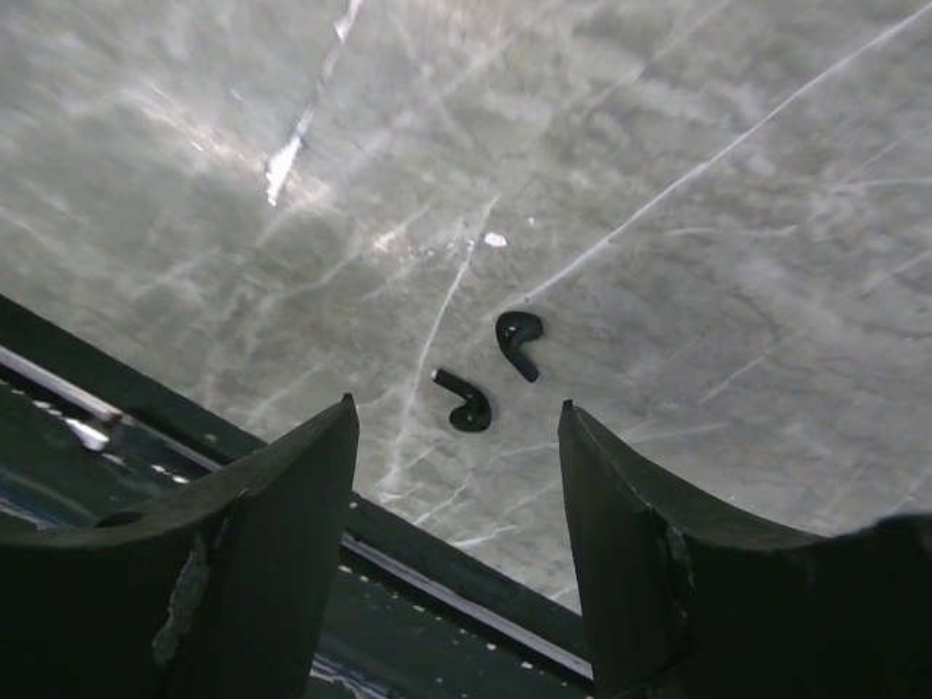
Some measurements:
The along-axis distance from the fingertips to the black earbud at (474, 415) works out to 4.7cm.
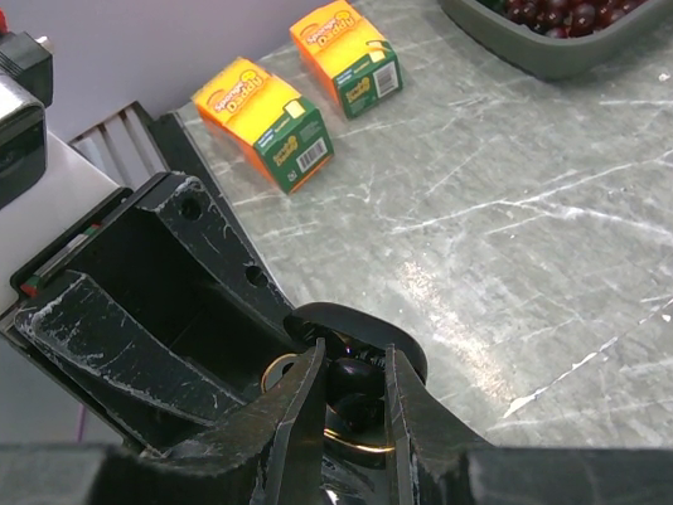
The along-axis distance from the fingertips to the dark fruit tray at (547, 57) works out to 40.1cm.
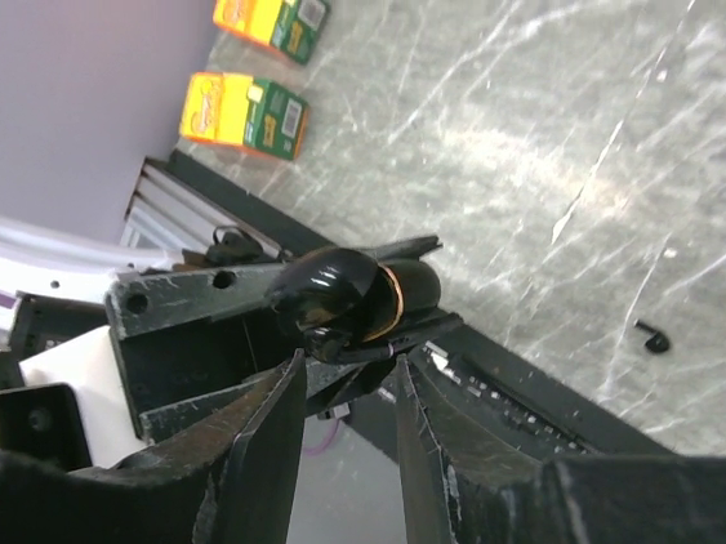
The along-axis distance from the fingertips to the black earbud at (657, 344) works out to 15.2cm.
